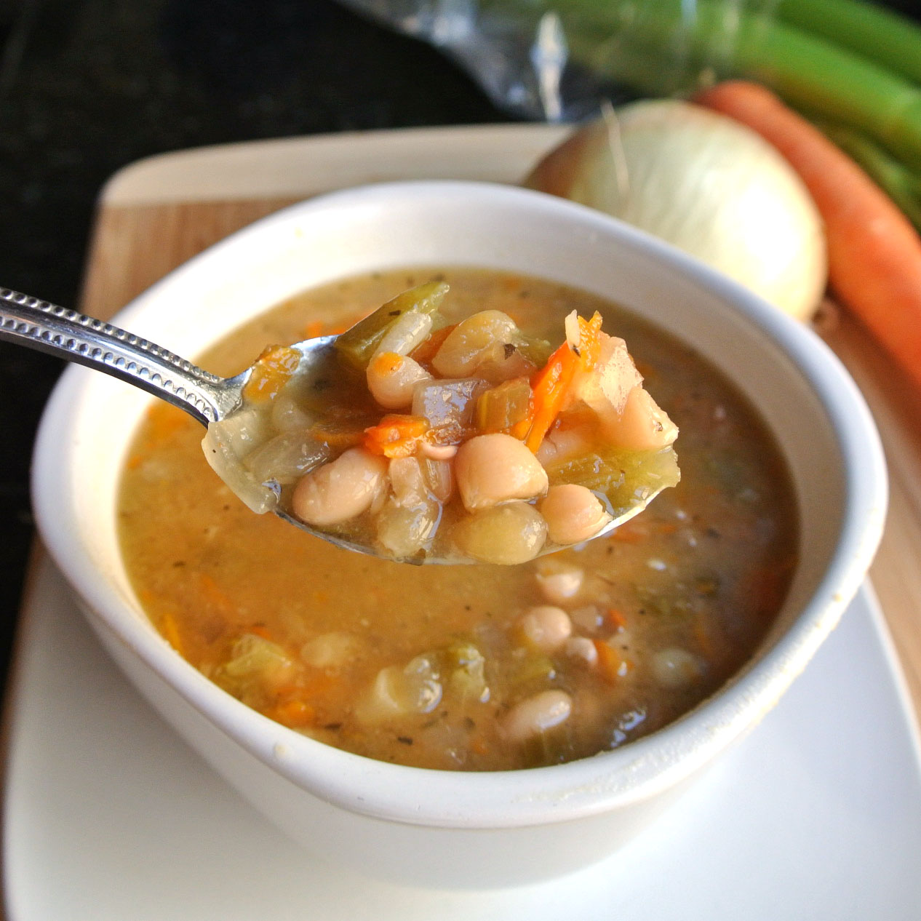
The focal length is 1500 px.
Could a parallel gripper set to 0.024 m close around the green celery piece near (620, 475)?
yes
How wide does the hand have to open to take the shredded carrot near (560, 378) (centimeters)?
0.5 cm
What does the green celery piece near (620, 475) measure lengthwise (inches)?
0.8 in
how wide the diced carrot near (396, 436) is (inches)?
0.3 in
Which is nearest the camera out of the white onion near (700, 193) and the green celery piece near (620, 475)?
the green celery piece
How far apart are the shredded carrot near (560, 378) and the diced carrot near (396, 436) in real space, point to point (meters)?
0.026 m
